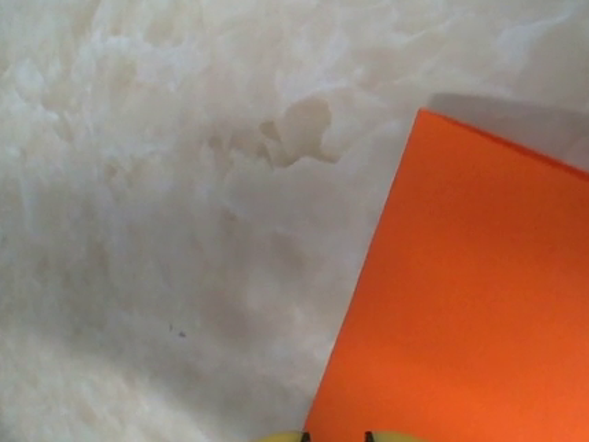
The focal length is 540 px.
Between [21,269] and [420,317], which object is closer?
[420,317]

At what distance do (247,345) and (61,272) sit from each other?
18.8cm

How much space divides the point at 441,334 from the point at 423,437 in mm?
38

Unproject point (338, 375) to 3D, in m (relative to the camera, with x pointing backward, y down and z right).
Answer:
(-0.208, 0.060, 0.017)

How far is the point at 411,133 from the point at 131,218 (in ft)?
0.63

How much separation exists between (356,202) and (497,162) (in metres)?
0.06

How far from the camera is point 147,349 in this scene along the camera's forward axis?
31.2cm

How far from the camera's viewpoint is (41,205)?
39.7 cm

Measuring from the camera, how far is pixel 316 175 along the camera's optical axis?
0.22 m

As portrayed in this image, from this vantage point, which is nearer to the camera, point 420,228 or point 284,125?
point 420,228

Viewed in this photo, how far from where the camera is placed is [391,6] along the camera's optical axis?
19.8cm

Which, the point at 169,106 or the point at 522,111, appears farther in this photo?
the point at 169,106

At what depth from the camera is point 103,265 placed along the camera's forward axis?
342 mm

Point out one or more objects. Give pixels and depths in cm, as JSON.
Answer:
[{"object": "flat sheet", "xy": [512, 317], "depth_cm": 15.8}]

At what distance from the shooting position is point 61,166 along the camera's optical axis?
374mm

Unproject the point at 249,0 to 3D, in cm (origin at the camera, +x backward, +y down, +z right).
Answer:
(-24.8, -9.8, -2.0)

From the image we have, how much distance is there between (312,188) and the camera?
22.5cm

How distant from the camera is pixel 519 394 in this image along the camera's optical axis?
0.511 ft
